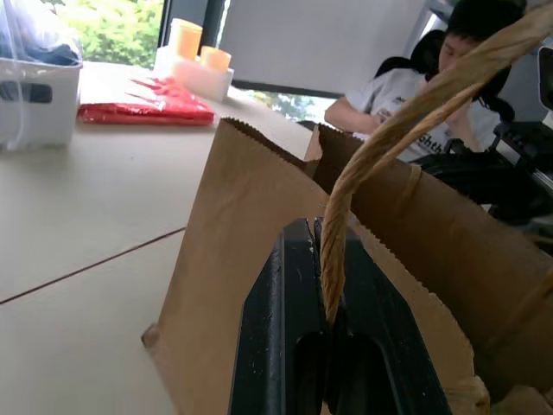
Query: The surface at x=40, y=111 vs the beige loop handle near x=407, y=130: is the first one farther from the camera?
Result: Yes.
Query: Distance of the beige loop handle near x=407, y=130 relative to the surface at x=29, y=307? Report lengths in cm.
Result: 25.3 cm or so.
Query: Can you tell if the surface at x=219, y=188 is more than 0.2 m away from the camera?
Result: No.
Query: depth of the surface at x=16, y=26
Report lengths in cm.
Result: 34.0 cm or so.
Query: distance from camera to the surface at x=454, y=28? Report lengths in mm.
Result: I'd estimate 901 mm.
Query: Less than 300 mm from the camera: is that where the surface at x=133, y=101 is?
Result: No.
